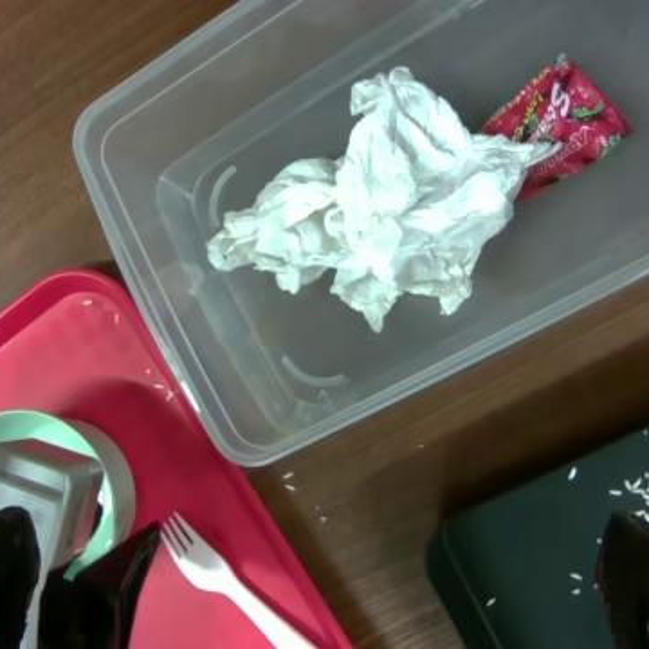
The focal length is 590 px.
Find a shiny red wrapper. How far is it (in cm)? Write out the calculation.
Position in the image: (561, 110)
Endpoints: (518, 94), (581, 168)
Apparent size = sqrt((581 - 518)^2 + (168 - 94)^2) = 97 px
True size ≈ 5.2 cm
Distance from the camera = focal length * true size / apparent size = 590 * 5.2 / 97 = 31.6 cm
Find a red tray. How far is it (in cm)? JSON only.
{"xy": [63, 359], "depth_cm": 38.1}
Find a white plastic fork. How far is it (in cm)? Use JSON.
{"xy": [204, 568], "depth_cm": 35.5}
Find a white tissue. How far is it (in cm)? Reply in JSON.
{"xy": [388, 213], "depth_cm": 30.4}
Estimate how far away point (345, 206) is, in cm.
30.6
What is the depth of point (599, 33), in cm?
31.9
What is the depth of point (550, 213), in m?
0.32
